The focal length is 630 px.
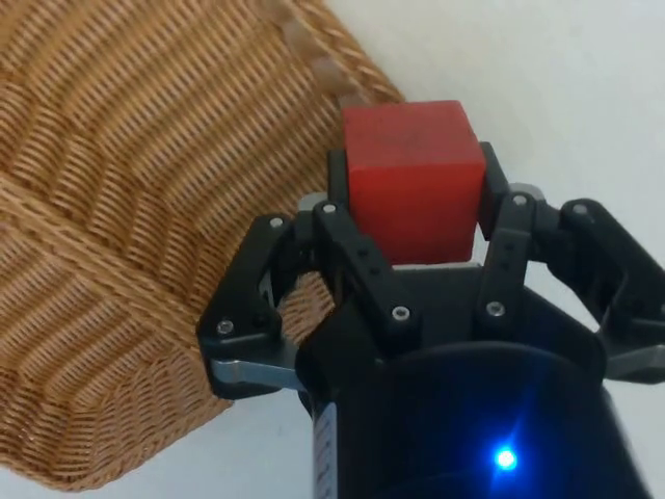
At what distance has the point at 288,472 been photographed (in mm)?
595

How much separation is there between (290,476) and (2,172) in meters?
0.391

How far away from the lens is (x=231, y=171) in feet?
1.271

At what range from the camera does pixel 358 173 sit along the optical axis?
197 mm

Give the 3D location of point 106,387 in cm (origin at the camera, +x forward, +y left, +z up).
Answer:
(49.6, 17.8, -9.9)

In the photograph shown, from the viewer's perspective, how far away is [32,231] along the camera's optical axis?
35.3cm

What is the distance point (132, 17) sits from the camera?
33.2cm

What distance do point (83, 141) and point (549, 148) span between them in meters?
0.284

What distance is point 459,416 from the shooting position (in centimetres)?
10.9

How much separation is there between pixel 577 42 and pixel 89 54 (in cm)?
27.1

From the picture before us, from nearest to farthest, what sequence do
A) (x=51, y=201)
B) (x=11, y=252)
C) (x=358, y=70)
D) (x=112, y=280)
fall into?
(x=358, y=70)
(x=51, y=201)
(x=112, y=280)
(x=11, y=252)

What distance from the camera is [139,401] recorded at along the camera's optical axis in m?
0.485

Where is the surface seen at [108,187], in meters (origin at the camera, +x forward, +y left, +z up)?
(0.372, 0.132, 0.043)

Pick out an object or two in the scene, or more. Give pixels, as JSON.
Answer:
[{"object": "red cube", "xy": [413, 177]}]

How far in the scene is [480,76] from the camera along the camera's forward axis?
37.2cm

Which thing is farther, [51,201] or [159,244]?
[159,244]

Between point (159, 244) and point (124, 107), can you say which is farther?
point (159, 244)

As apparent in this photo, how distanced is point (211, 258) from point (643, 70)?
289mm
